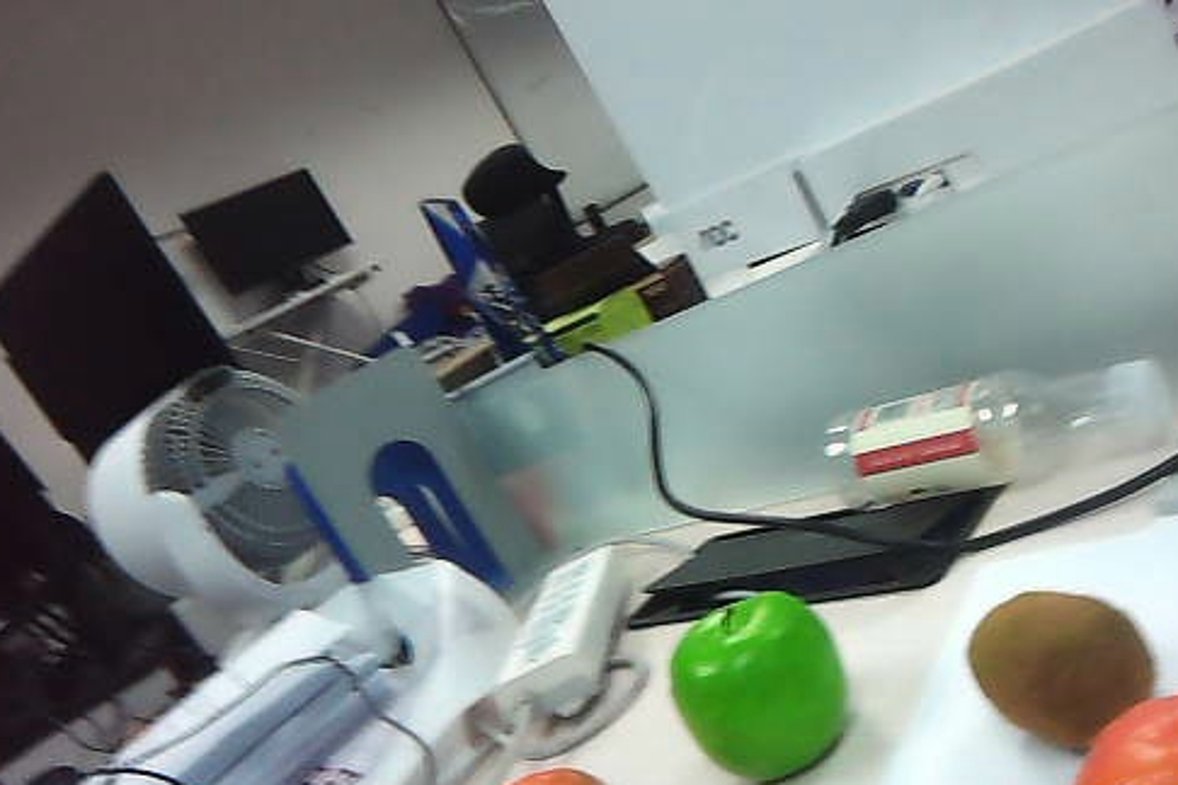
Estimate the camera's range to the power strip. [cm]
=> 65.8
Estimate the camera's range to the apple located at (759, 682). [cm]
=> 47.0
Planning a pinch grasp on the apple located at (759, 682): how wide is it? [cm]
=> 7.3
